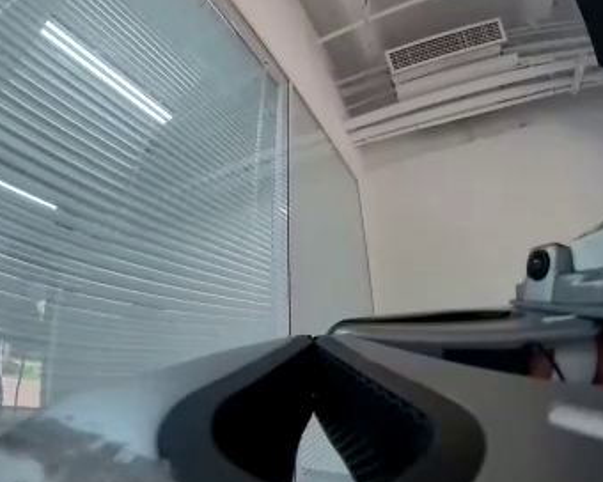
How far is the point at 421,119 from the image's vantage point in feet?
6.644

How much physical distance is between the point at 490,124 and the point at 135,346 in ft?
10.214

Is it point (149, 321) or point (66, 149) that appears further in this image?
point (149, 321)

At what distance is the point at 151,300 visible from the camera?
1.770ft

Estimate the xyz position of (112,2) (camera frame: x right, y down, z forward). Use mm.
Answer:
(-485, -569, 422)

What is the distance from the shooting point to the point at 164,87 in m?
0.593

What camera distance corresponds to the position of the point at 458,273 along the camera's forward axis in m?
2.087

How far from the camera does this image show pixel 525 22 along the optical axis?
1.509 metres

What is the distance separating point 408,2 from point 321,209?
188.0 centimetres

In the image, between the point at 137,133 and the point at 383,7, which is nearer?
the point at 137,133

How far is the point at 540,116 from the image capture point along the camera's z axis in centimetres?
194.1

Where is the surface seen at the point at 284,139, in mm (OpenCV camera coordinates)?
(-80, -470, 1172)

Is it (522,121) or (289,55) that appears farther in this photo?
(522,121)

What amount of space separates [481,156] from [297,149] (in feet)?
6.542

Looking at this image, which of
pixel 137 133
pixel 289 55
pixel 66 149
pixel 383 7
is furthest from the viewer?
pixel 383 7

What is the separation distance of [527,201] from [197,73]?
264.1 cm

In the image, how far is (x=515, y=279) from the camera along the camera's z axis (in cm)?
187.6

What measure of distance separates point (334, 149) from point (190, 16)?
4.437ft

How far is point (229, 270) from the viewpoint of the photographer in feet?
2.526

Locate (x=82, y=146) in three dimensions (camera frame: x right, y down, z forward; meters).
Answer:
(-0.429, -0.167, 0.415)

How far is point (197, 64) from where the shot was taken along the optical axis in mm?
703

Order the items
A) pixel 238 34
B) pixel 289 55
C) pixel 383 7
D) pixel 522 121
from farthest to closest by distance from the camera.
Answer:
pixel 522 121 > pixel 383 7 > pixel 289 55 > pixel 238 34

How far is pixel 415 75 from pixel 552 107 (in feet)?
5.345
